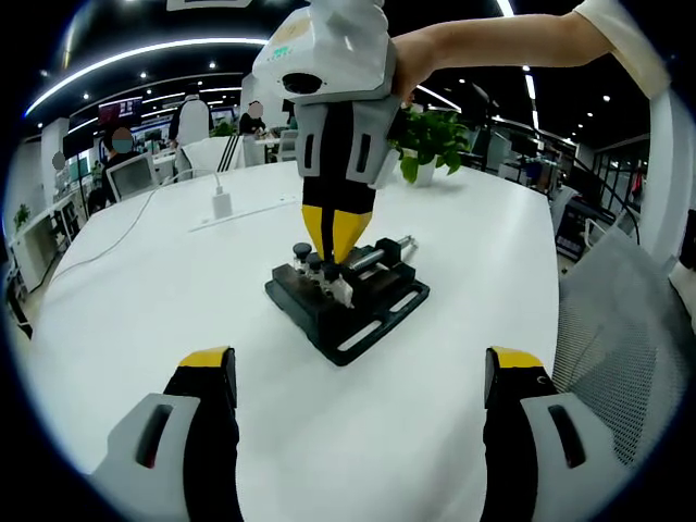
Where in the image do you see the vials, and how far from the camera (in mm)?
(317, 265), 197 mm

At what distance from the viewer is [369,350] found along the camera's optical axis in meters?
0.19

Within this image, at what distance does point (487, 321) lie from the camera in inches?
8.84

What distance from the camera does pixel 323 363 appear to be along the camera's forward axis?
175 millimetres

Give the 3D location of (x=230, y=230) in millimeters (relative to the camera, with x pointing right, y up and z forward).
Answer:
(-230, 43, 378)

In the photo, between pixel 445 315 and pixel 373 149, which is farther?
pixel 445 315

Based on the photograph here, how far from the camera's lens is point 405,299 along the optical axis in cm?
25.2

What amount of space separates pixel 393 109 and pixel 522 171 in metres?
5.32

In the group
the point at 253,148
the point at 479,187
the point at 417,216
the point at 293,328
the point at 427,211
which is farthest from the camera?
the point at 253,148

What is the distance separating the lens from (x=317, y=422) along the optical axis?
12.9 cm

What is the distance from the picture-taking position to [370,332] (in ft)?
0.68

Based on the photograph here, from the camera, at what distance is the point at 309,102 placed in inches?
5.32

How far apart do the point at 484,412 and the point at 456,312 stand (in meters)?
0.12

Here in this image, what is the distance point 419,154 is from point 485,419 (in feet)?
2.30

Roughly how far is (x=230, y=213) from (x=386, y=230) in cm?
32.0

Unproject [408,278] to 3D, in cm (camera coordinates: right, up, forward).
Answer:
(6.1, -3.0, 26.0)

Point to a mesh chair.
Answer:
(621, 325)

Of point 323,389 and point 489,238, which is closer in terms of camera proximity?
point 323,389

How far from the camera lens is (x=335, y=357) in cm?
17.6
